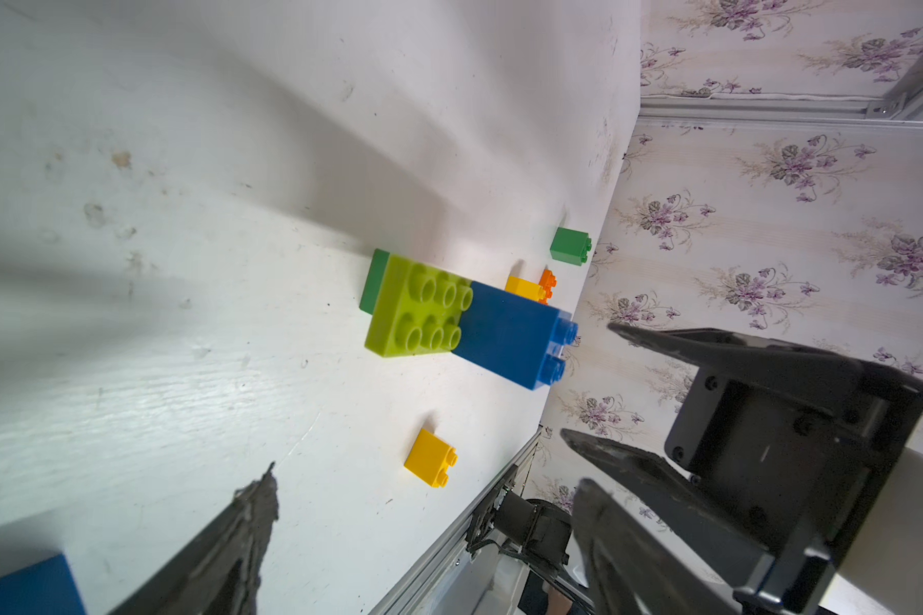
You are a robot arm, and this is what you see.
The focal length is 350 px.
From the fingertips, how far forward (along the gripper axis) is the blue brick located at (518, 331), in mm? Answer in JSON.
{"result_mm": 58}
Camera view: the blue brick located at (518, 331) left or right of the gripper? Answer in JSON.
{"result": "right"}
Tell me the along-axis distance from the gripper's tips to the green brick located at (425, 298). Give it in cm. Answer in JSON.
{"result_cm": 4.4}
